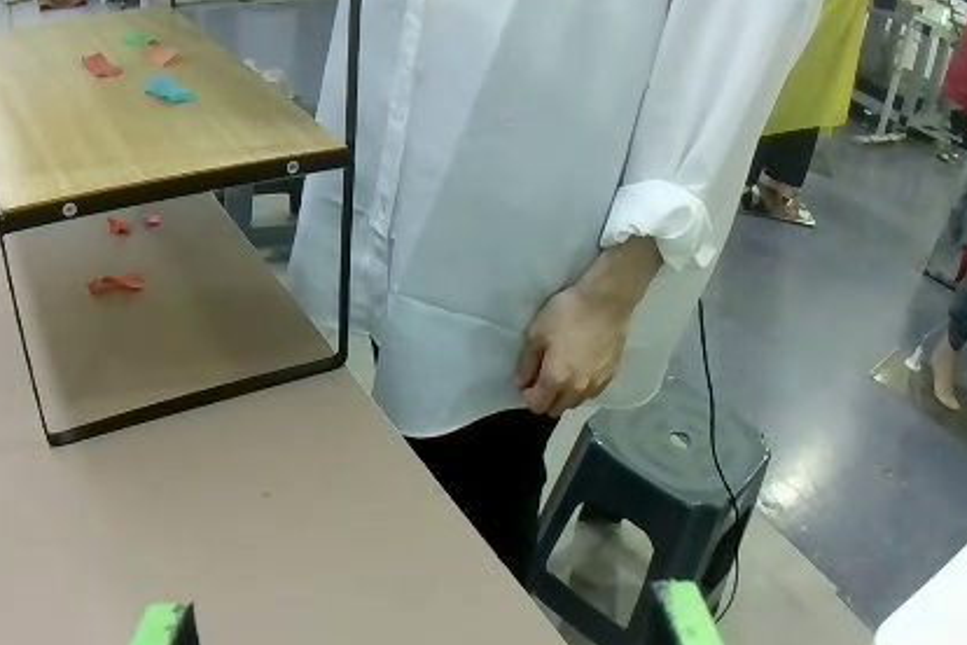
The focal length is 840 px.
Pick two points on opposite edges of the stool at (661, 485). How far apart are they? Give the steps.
Physical span: about 45.4 cm
Endpoints: (587, 636), (706, 397)
Span in the image = sqrt((706 - 587)^2 + (636 - 397)^2) = 267 px
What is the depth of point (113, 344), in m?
0.59
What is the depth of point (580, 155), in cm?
63.8
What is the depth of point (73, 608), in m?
0.41
